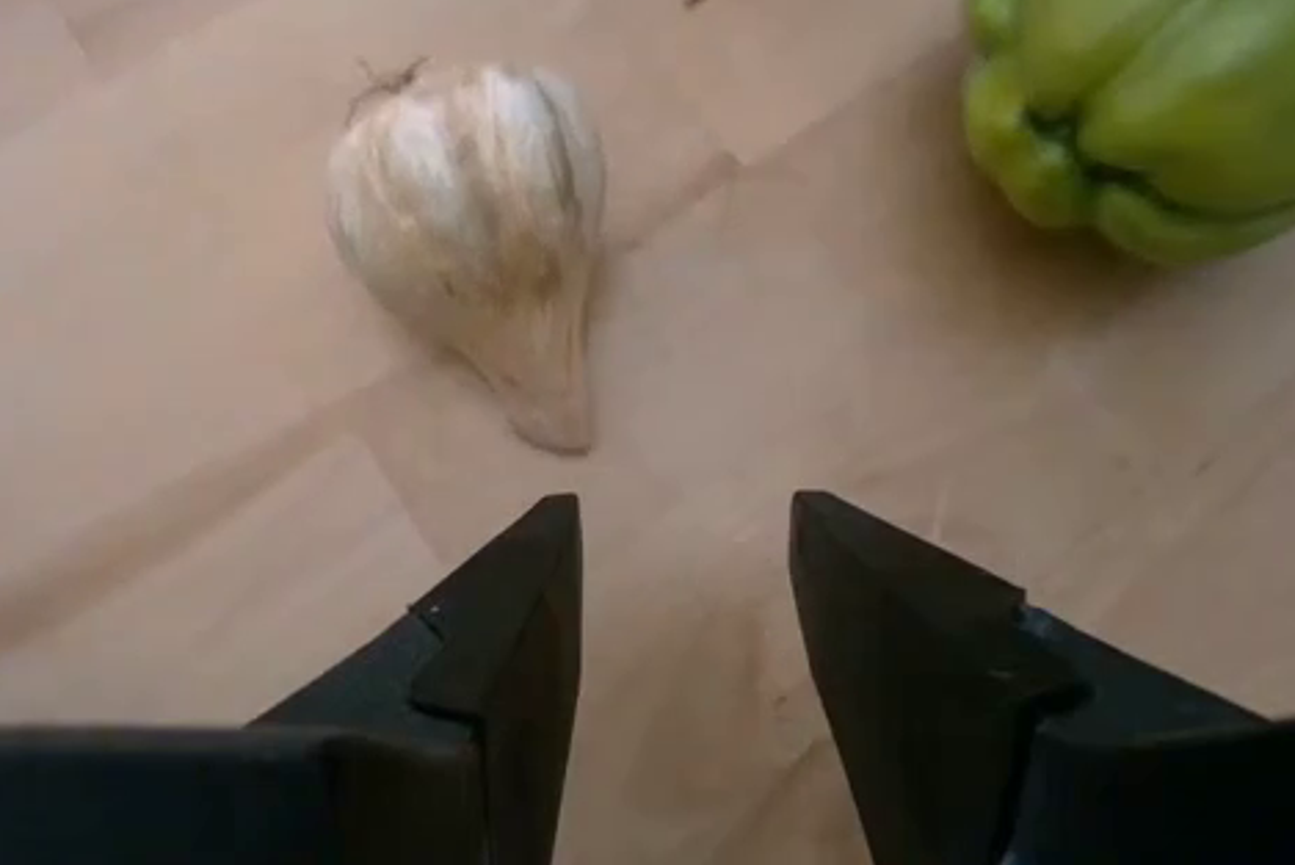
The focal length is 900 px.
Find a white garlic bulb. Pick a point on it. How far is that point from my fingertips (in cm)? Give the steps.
Where the fingertips would meet: pixel (678, 540), depth ~ 11.0 cm
White garlic bulb: pixel (473, 227), depth ~ 13.6 cm
Forward = object depth - fingertip depth = 13.6 - 11.0 = 2.6 cm
Right of the fingertips ~ -2.9 cm
Down from the fingertips ~ -4.3 cm
Distance = sqrt(forward**2 + right**2 + down**2) = sqrt(2.6**2 + (-2.9)**2 + (-4.3)**2) = 5.8 cm
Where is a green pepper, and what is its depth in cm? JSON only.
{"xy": [1185, 59], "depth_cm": 12.4}
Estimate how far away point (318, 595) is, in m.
0.160
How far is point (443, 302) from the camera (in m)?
0.143
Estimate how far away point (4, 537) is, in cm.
16.3
